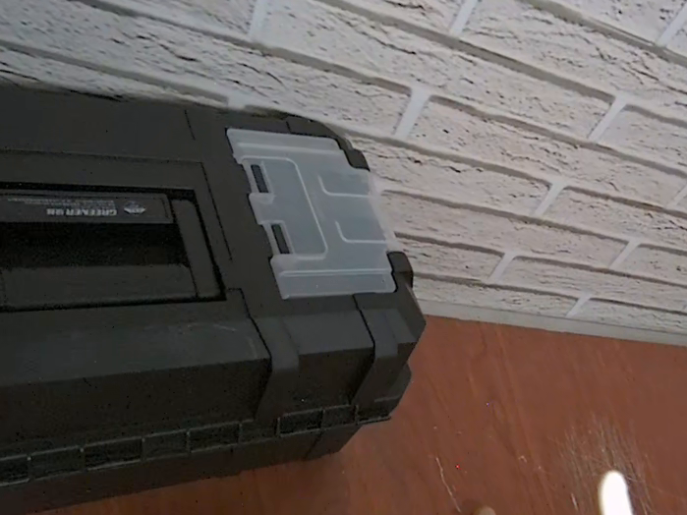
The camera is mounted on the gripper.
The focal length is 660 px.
1. Please report the distance between the lens and the spot at pixel [366, 103].
[A] 25 centimetres
[B] 55 centimetres
B
2. Pick the nearer of the spot at pixel [596, 101] and the spot at pixel [602, 254].
[A] the spot at pixel [596, 101]
[B] the spot at pixel [602, 254]
A
3. Let me know the depth of the spot at pixel [435, 420].
[A] 31 centimetres
[B] 61 centimetres
[C] 16 centimetres
[D] 8 centimetres
B
